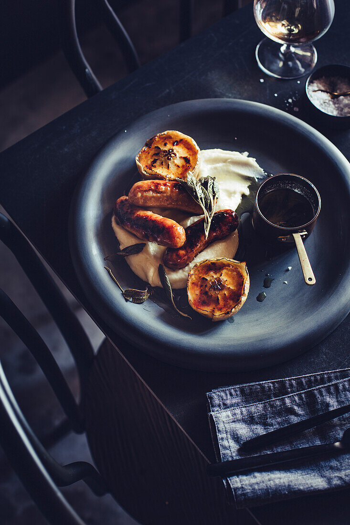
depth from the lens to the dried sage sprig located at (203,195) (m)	0.569
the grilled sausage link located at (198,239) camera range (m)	0.565
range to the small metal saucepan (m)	0.589
